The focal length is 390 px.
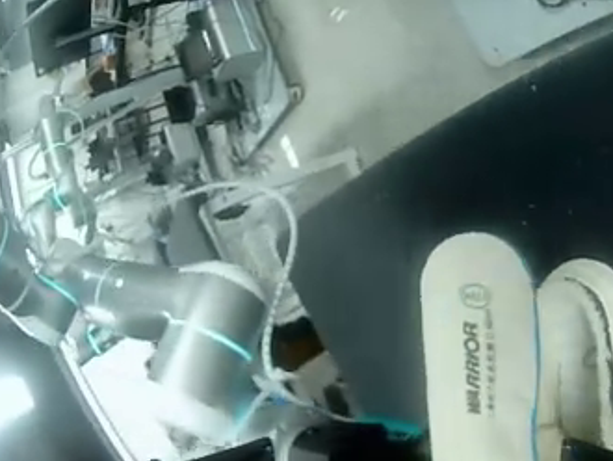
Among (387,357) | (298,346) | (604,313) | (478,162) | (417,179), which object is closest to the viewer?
(604,313)

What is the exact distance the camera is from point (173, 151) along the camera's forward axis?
317.5 cm

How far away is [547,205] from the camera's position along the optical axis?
27.3 cm

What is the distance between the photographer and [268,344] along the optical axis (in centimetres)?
40.1

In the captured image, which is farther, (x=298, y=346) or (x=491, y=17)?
(x=298, y=346)

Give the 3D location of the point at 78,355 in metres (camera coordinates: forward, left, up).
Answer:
(1.268, 0.901, -0.401)

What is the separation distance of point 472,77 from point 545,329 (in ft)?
3.227

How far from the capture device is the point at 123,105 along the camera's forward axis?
191.2 cm

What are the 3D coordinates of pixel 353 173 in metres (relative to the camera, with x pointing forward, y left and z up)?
(1.633, -0.190, 0.238)

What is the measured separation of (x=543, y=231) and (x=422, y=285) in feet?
0.547

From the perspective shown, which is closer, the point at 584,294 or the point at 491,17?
the point at 584,294

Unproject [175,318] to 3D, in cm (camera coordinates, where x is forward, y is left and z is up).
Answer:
(38.2, 13.8, -8.2)

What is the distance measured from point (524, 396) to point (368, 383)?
1.844 ft

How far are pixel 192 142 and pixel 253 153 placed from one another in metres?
1.066

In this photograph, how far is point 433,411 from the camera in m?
0.194

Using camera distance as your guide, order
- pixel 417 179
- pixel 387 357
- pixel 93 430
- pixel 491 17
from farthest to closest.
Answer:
pixel 93 430 > pixel 491 17 > pixel 387 357 > pixel 417 179

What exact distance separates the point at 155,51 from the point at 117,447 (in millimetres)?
5264

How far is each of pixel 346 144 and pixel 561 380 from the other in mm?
1489

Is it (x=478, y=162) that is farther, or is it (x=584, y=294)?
(x=478, y=162)

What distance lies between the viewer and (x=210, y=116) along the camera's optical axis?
2.247 metres

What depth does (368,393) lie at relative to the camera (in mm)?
686

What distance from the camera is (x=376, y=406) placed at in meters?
0.681

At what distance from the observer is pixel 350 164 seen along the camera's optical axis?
1.625 m
